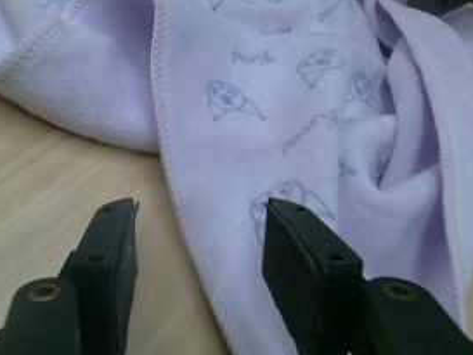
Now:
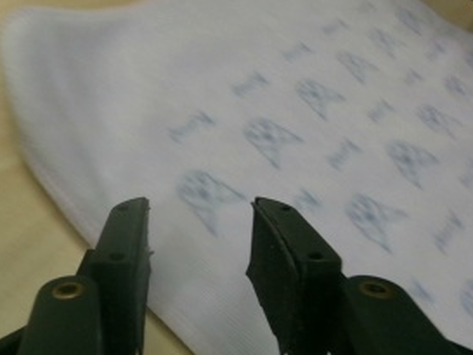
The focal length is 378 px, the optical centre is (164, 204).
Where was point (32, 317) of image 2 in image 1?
on the gripper
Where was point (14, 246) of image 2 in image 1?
out of view
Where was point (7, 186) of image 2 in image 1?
out of view
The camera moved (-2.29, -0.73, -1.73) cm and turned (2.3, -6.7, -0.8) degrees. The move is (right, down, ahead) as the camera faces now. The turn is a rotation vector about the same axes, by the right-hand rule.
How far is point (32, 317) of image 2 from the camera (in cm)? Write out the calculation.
In image 1: it moves with the camera, so can't triangulate
Depth by eye ≈ 6.2 cm
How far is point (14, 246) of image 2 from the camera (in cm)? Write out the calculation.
In image 1: out of view, so can't triangulate
Depth by eye ≈ 13.6 cm
